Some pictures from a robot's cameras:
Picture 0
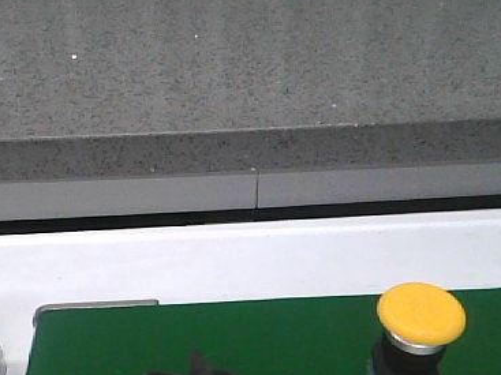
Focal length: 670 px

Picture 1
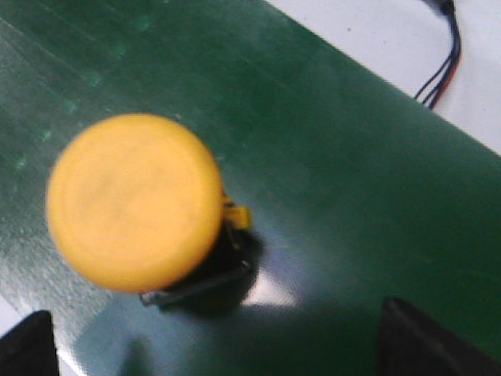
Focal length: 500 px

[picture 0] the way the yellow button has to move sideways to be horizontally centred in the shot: left.
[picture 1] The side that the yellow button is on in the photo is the left.
